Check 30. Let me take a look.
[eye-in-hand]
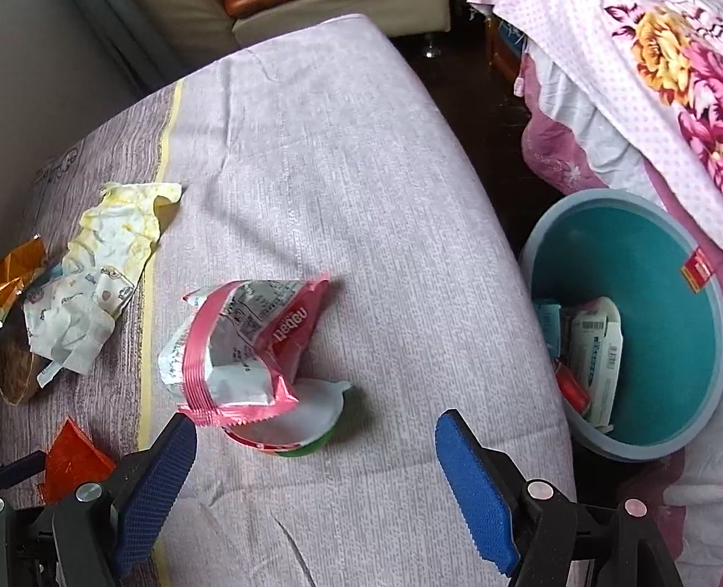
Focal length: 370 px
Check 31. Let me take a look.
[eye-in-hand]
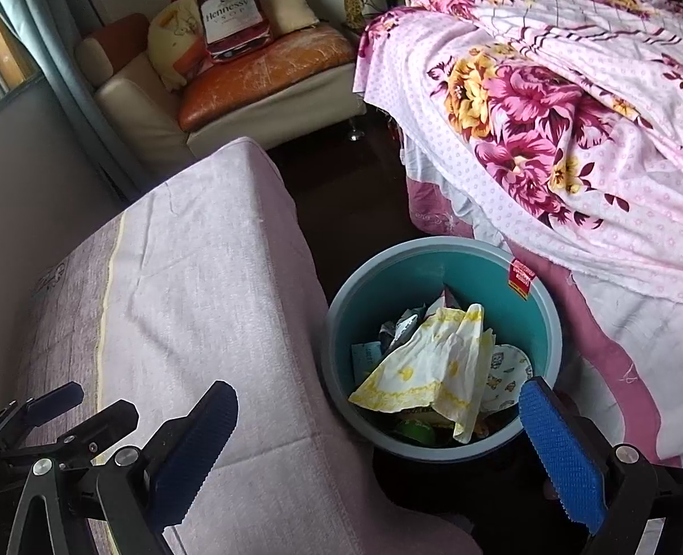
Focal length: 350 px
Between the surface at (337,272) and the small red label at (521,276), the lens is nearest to the small red label at (521,276).
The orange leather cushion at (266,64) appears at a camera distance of 102.5 cm.
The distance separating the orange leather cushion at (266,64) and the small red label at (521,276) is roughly 111.7 cm.
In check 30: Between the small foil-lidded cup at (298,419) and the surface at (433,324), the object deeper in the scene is the surface at (433,324).
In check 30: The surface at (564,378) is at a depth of 34.4 cm.
